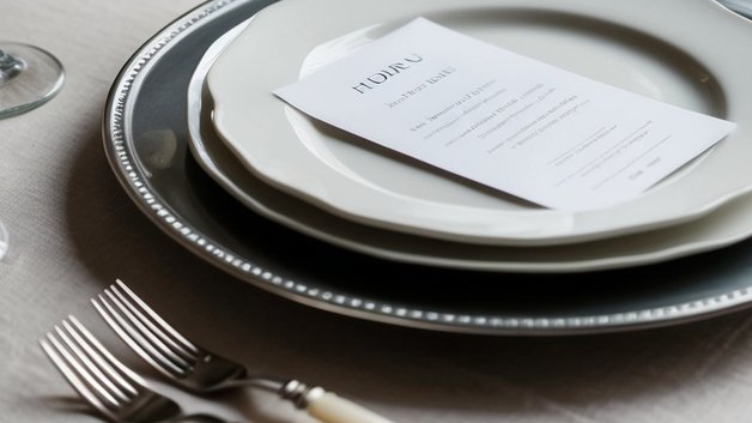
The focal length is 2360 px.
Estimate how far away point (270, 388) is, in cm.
87.5
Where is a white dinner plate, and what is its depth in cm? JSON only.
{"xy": [547, 257], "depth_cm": 91.9}
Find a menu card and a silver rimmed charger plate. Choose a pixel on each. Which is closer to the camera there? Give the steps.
Menu card: at (502, 118), depth ≈ 101.1 cm
Silver rimmed charger plate: at (511, 297), depth ≈ 91.3 cm
Depths: 91.3 < 101.1
Closer: silver rimmed charger plate
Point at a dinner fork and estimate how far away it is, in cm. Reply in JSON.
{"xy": [328, 411], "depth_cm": 86.2}
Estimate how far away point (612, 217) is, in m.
0.929
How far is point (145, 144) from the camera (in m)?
1.003
